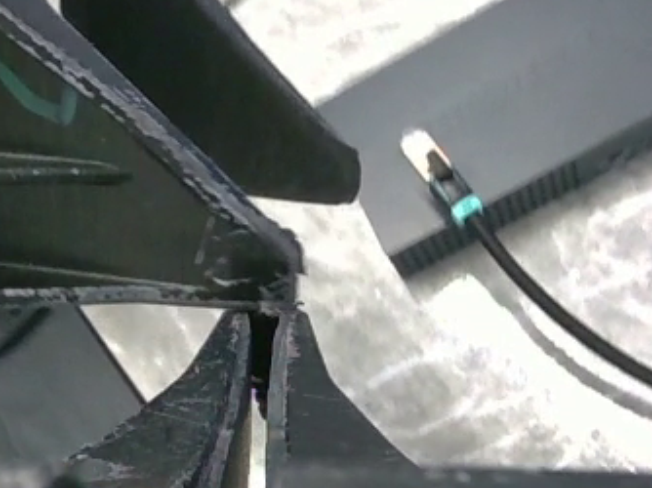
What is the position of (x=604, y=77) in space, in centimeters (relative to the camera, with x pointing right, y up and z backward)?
(11.7, 7.0, -32.7)

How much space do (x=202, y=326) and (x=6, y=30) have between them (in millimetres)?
271

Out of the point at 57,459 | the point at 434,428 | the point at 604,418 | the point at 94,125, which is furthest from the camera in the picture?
the point at 57,459

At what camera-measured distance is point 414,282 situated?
0.344 meters

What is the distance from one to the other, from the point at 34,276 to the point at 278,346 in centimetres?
4.9

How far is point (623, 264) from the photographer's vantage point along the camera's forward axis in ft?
1.028

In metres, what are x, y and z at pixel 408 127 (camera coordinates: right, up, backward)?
(0.037, 0.053, -0.353)

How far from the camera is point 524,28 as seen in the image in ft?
1.164

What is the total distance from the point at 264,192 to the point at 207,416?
0.105 meters

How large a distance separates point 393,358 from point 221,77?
0.597ft

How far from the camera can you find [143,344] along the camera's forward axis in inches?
15.11

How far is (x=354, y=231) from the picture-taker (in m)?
0.368

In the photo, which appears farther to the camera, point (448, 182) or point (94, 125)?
point (448, 182)

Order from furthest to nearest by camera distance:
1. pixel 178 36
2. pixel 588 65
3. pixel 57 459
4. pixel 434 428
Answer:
pixel 57 459, pixel 588 65, pixel 434 428, pixel 178 36

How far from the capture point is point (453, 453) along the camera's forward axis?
30.3 centimetres

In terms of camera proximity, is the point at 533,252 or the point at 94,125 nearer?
the point at 94,125

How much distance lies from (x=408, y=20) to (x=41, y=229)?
0.323 metres

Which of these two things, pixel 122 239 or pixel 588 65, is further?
pixel 588 65

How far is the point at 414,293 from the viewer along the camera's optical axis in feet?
1.118

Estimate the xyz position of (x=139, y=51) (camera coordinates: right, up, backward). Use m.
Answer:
(-0.045, 0.046, -0.183)

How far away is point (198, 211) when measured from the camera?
128 millimetres

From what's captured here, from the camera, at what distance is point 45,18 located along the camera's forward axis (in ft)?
0.397
